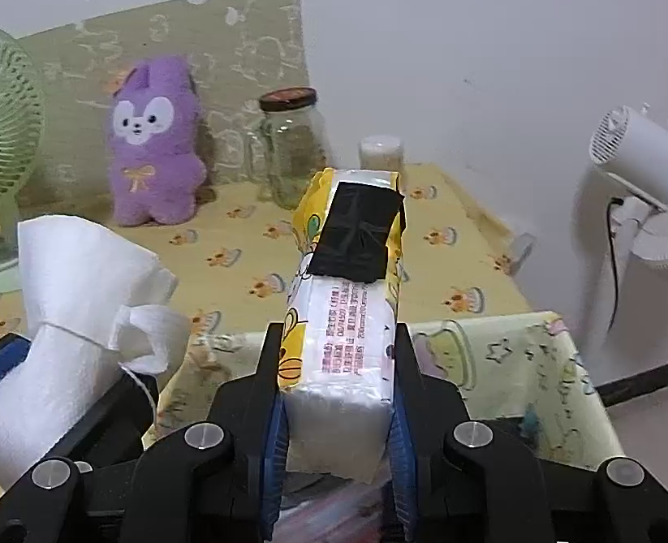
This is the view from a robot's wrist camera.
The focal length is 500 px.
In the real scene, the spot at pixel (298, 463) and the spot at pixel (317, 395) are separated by 0.030 meters, point to point.
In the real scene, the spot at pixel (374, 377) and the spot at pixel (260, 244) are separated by 0.479 meters, point to point.
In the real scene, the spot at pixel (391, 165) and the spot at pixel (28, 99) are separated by 0.437 meters, point to point.
